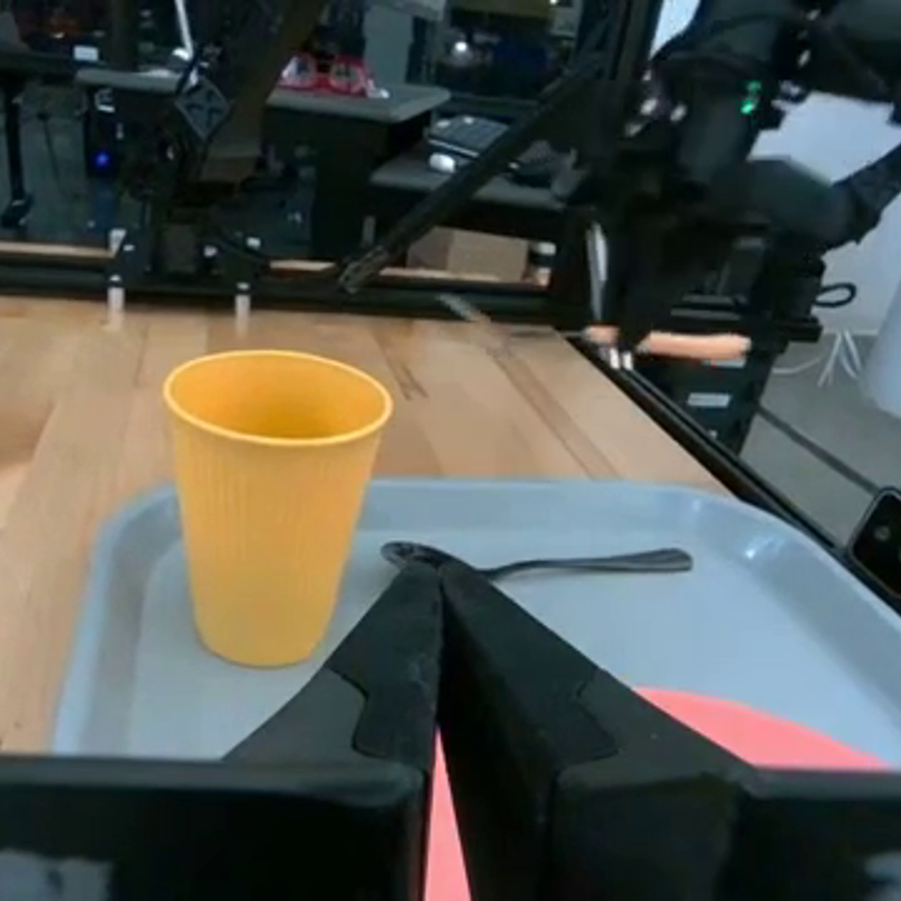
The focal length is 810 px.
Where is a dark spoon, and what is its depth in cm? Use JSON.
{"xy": [626, 564], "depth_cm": 40.9}
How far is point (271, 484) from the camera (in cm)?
27.1
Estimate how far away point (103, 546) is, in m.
0.336
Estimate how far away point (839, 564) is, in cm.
42.3
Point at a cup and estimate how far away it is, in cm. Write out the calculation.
Position in the image: (281, 414)
Edge pixels: (277, 351), (277, 664)
Size in pixels = 664 - 351 = 313 px
Actual size ≈ 12.4 cm
Depth = focal length · actual size / size in pixels = 810 · 12.4 / 313 = 32.1 cm
